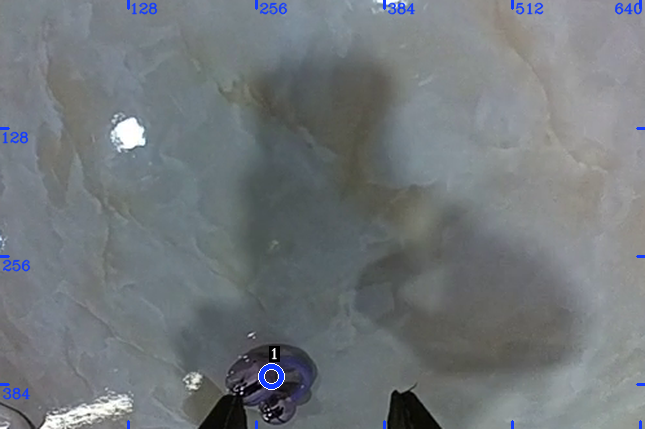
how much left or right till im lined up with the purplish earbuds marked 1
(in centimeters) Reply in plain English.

1.4 centimetres left, approximately.

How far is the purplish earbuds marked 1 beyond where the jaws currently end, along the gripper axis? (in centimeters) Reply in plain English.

Around 3.6 centimetres to go.

